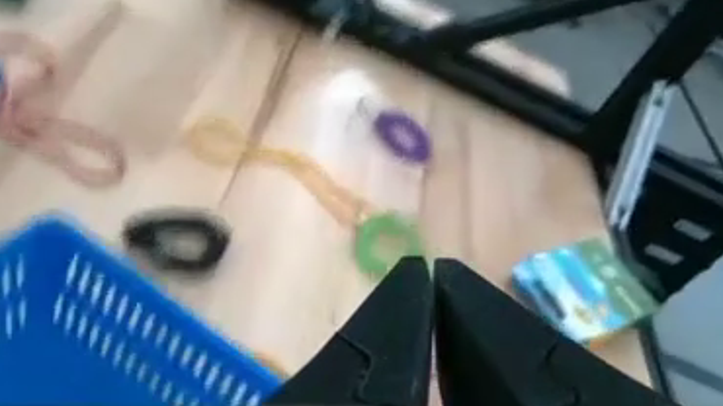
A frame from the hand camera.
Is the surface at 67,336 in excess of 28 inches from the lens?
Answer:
no
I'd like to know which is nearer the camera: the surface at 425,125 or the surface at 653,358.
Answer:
the surface at 653,358
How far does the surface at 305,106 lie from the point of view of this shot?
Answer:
around 20.2 inches
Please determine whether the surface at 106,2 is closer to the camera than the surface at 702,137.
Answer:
yes
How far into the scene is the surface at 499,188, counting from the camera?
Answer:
around 21.8 inches
